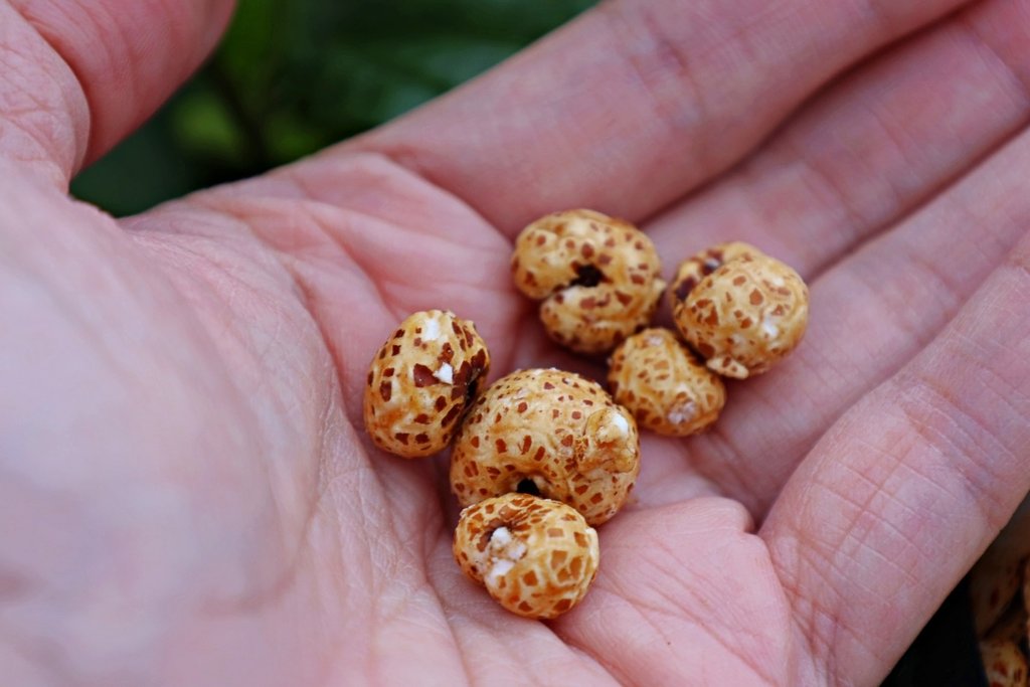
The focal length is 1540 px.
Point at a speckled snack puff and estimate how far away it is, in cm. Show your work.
Position in the image: (547, 444)
Endpoints: (459, 436), (638, 453)
Size in the image = sqrt((638 - 459)^2 + (453 - 436)^2) = 180 px
Physical size: about 2.2 cm
Depth = focal length * physical size / size in the image = 1540 * 2.2 / 180 = 18.8 cm
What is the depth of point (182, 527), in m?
0.156
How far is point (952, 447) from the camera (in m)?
0.190
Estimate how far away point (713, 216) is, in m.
0.226
